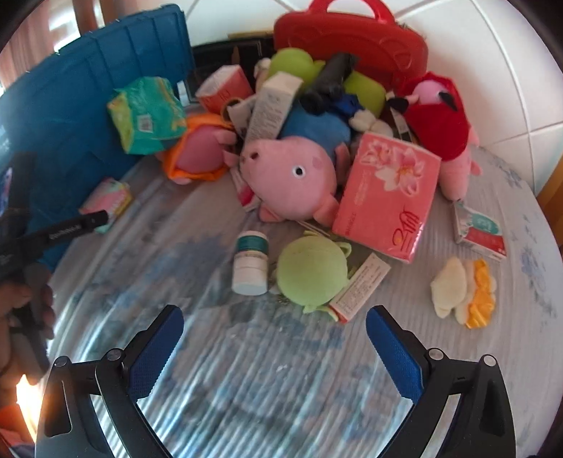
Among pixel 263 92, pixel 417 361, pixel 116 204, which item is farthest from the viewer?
pixel 116 204

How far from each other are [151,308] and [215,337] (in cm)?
8.6

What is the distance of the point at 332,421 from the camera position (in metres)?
0.14

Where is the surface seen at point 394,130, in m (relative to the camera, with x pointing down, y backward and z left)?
(-0.147, -0.275, -0.167)

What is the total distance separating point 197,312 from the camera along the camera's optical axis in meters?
0.21

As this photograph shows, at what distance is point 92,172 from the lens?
25.8 cm

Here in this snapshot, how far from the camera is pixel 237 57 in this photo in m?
0.38

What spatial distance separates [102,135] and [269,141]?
27.9 centimetres

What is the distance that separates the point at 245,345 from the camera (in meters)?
0.19

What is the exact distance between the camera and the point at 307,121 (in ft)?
0.80

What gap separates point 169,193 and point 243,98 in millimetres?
206

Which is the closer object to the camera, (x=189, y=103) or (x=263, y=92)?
(x=263, y=92)

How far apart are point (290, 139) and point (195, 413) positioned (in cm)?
30.4

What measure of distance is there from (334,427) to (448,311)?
0.544 feet

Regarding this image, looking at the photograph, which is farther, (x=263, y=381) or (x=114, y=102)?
(x=114, y=102)

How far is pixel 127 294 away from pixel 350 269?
0.873 feet

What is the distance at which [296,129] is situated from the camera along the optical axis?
0.807ft

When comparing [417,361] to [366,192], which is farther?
[366,192]

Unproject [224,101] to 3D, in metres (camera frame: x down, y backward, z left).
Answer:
(-0.205, -0.305, 0.088)

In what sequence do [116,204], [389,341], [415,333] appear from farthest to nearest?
1. [116,204]
2. [415,333]
3. [389,341]

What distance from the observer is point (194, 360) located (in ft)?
0.58

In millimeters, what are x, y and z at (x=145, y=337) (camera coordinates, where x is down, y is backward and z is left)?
(45, -73, 58)

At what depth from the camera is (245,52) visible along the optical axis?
0.37m
